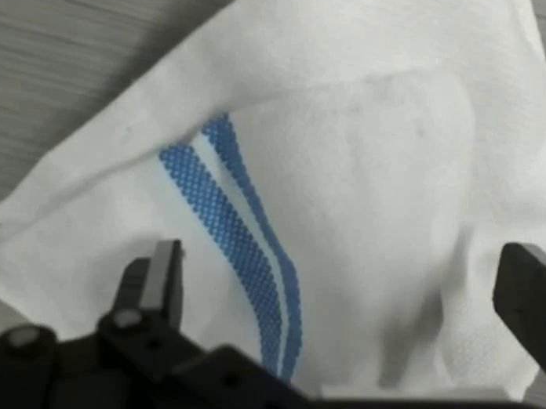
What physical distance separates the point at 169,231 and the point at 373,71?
0.074m

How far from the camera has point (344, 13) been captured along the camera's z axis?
0.152 m

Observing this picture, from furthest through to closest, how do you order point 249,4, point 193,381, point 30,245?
point 30,245
point 249,4
point 193,381

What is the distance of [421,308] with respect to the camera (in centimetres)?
18.6

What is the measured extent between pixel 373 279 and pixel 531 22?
84 millimetres

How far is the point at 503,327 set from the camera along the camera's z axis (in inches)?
7.49

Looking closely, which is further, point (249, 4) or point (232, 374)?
point (249, 4)

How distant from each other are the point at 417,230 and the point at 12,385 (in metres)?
0.122

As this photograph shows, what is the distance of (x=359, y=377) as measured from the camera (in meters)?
0.192

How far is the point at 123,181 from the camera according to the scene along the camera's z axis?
16.6 cm

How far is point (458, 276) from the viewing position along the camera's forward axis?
0.185 m

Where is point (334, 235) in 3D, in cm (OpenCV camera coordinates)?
(1.8, 0.9, 17.1)

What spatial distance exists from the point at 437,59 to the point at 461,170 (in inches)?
1.33

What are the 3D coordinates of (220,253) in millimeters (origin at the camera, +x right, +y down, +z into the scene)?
(-16, 15, 176)

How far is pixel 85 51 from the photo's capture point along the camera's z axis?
0.531ft

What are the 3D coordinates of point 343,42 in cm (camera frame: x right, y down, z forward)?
(1.9, -4.3, 15.5)

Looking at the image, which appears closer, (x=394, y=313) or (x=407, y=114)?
(x=407, y=114)

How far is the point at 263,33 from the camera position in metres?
0.151

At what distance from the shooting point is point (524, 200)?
17.9 cm

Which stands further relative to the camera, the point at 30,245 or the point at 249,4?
the point at 30,245

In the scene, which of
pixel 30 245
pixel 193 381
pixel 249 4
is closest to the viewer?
pixel 193 381

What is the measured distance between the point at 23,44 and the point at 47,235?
0.056 meters

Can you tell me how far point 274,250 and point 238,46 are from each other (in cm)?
6.1
